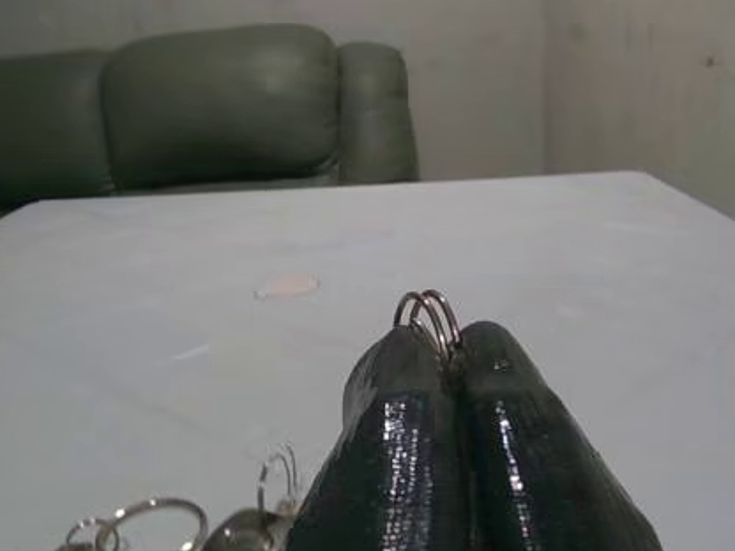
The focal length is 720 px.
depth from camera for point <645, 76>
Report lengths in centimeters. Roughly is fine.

Roughly 103 cm from the viewpoint.

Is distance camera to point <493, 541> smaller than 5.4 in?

yes

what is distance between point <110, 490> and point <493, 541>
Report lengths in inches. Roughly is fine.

I'd say 11 in.

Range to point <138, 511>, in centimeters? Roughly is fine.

Estimated at 28 cm.

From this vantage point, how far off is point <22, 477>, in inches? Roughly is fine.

It's about 12 in away.

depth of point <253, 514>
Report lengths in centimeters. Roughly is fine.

About 26 cm.

